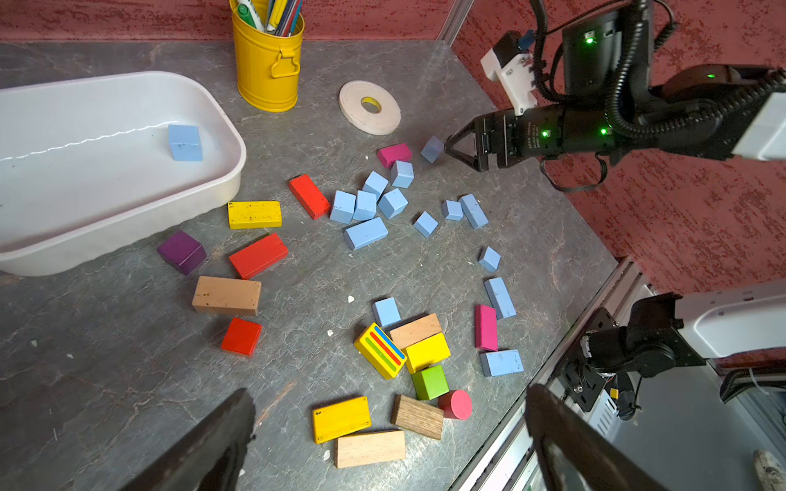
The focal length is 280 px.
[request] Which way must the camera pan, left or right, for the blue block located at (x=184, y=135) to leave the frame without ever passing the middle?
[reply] right
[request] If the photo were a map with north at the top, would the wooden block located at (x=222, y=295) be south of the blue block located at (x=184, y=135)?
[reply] yes
